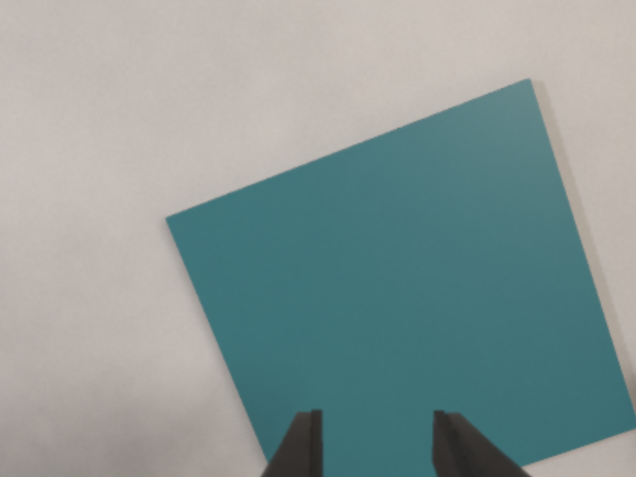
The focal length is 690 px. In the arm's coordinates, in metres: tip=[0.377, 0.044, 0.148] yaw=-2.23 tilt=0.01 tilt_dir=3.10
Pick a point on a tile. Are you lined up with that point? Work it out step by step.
Tile: pixel (412, 301)
Spot straight below the gripper: (352, 316)
Gap right in the picture ≈ 0.016 m
Gap up in the picture ≈ 0.004 m
Picture right, in the arm's axes = (cos(yaw), sin(yaw)) = (cos(-2.23), sin(-2.23)) = (-0.612, -0.790)
Picture up, in the arm's axes = (-sin(yaw), cos(yaw)) = (0.790, -0.612)
Move = gap right * picture right + gap up * picture up = 0.016 * (-0.612, -0.790) + 0.004 * (0.790, -0.612) = (-0.007, -0.015) m
Goal = tip + move = (0.377, 0.044) + (-0.007, -0.015) = (0.370, 0.029) m
Distance to move = sqrt((-0.007)^2 + (-0.015)^2) = 0.017 m
Lined up (within 0.02 m)? 0.017 < 0.02, so yes
